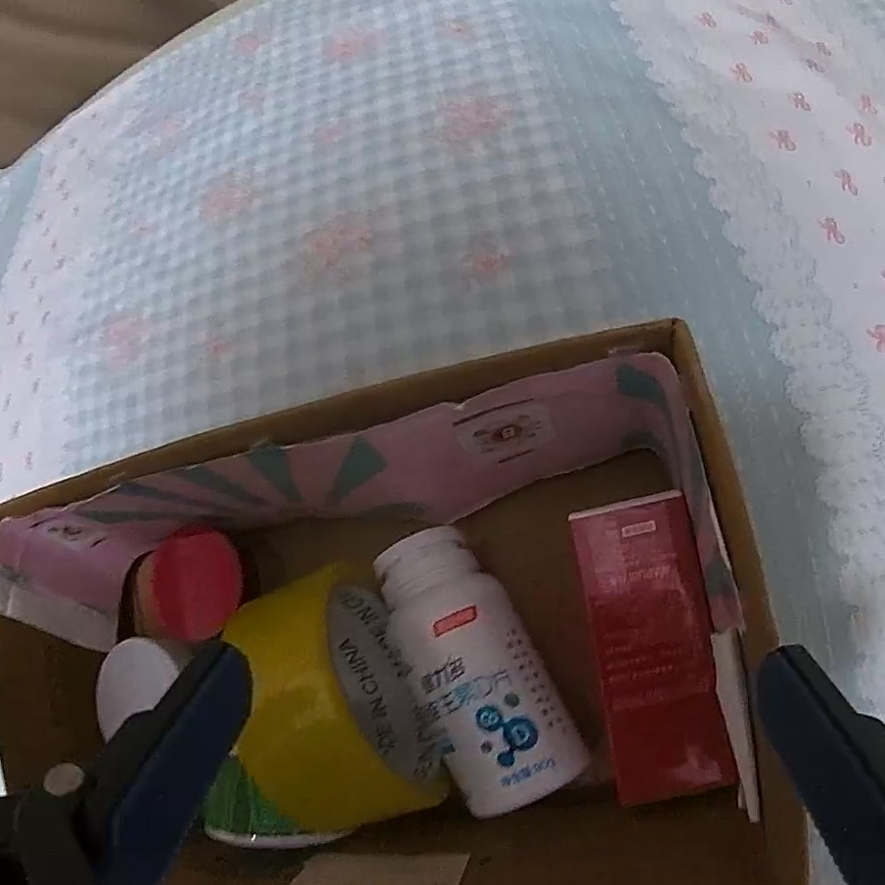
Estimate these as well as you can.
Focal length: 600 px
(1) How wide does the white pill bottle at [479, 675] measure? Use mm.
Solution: About 45 millimeters.
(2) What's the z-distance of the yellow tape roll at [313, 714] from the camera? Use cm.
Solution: About 16.0 centimeters.
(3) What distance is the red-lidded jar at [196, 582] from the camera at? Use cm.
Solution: About 23.1 centimeters.
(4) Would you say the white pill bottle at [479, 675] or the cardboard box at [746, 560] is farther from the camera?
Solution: The white pill bottle.
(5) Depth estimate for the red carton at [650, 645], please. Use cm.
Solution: About 18.4 centimeters.
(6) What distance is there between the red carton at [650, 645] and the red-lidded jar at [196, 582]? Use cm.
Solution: About 18.5 centimeters.
